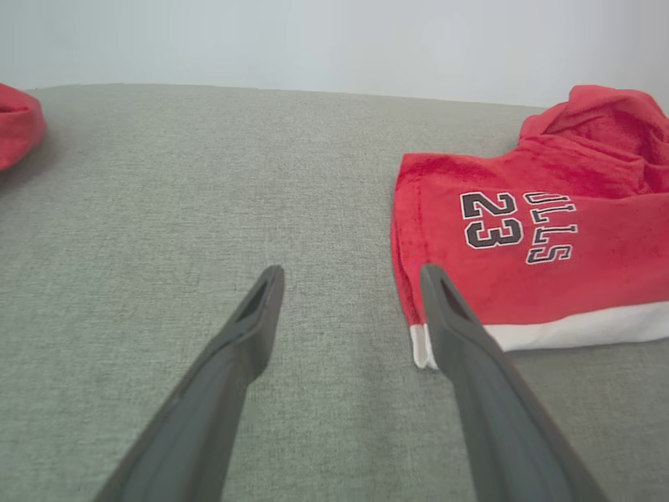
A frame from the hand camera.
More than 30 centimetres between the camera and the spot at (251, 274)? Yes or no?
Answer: No.
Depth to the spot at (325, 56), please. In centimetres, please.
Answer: It's about 58.4 centimetres away.
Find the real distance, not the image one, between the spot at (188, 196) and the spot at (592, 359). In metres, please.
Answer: approx 0.258 metres
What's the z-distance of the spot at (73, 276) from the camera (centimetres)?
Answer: Estimated at 17.8 centimetres.
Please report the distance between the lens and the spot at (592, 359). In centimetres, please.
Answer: About 16.8 centimetres from the camera.
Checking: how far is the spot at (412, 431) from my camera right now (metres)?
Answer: Looks like 0.141 metres.
